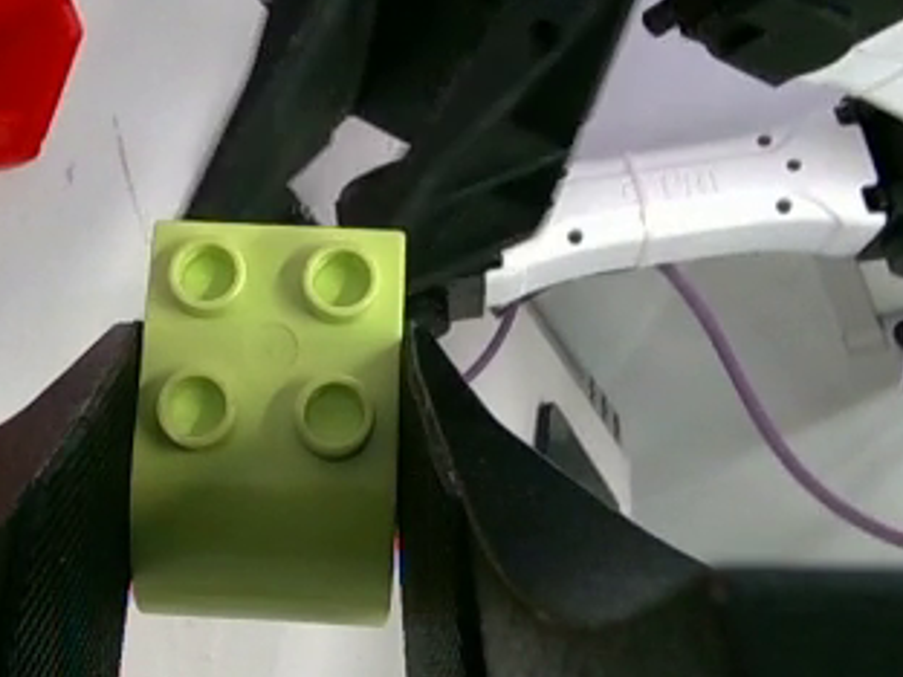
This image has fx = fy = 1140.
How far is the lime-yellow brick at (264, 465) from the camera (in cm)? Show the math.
Real size: about 4.5 cm
Opposite edges: (258, 618), (275, 225)
Size in the image = sqrt((275 - 258)^2 + (618 - 225)^2) = 393 px
Depth = focal length * real size / size in the image = 1140 * 4.5 / 393 = 13.1 cm
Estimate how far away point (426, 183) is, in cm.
23.5
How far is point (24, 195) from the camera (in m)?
0.526
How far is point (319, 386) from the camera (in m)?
0.127
